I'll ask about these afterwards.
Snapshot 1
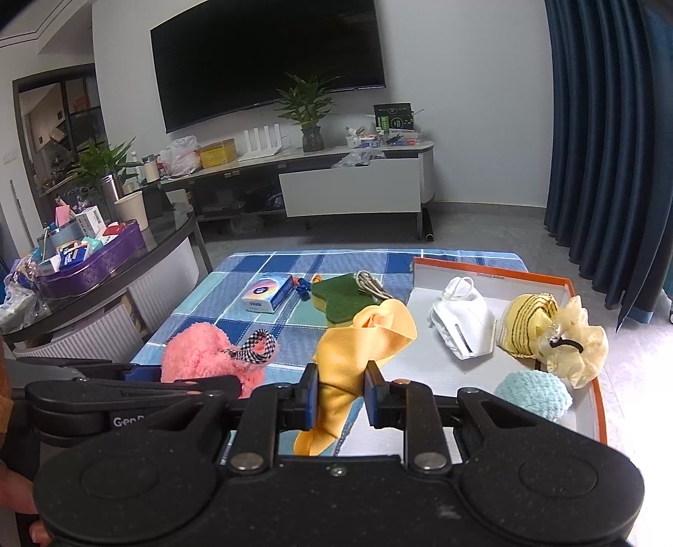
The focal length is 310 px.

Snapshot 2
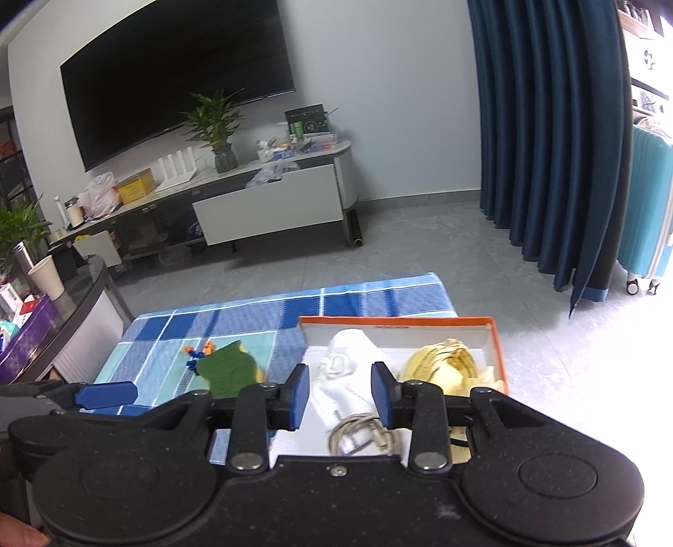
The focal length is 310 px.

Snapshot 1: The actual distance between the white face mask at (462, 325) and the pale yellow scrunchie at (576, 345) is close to 0.13 m.
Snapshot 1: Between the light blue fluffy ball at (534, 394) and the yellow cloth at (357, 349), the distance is 0.16 m.
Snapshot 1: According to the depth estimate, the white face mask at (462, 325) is 0.33 m from the camera.
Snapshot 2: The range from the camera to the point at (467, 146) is 1.47 m.
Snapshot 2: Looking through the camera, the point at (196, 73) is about 1.15 m away.
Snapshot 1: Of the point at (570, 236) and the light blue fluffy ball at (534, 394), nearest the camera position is the light blue fluffy ball at (534, 394).
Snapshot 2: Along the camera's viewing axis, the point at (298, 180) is 1.15 m out.
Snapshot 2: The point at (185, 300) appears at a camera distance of 1.34 m.
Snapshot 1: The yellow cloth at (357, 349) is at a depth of 0.13 m.
